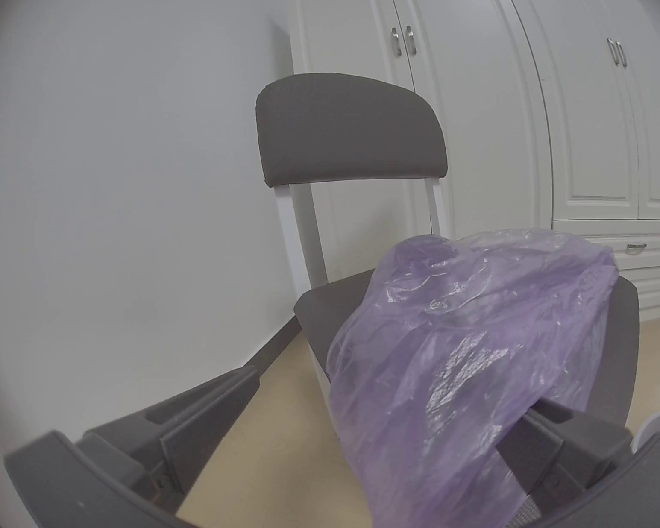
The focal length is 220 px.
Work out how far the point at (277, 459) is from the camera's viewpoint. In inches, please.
About 17.6 in
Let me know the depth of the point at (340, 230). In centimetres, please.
About 77.0 cm
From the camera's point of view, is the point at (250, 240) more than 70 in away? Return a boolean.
False
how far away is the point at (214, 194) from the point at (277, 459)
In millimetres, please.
About 765 mm
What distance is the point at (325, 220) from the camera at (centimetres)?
About 78.5 cm
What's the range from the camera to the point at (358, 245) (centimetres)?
About 76.3 cm
